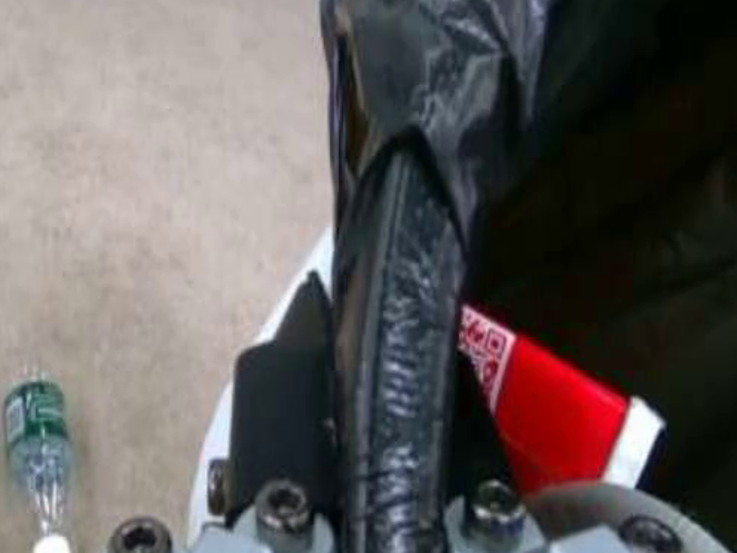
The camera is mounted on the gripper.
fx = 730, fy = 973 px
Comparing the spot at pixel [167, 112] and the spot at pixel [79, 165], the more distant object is the spot at pixel [167, 112].
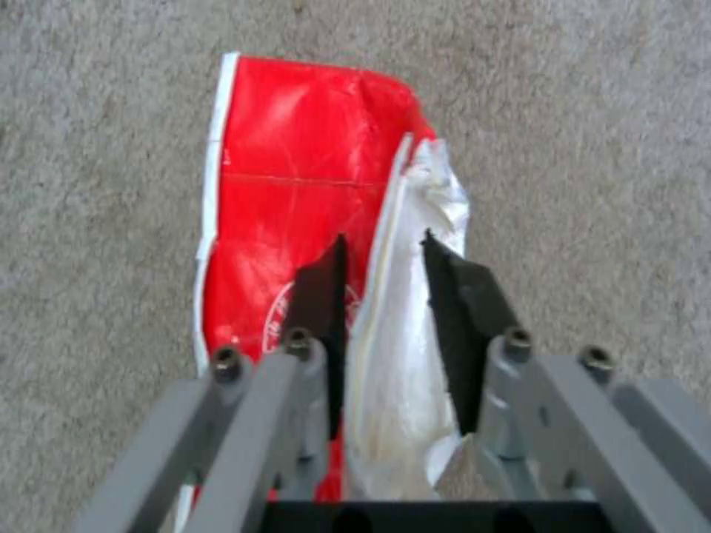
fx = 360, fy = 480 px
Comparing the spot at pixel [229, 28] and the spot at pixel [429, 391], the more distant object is the spot at pixel [229, 28].
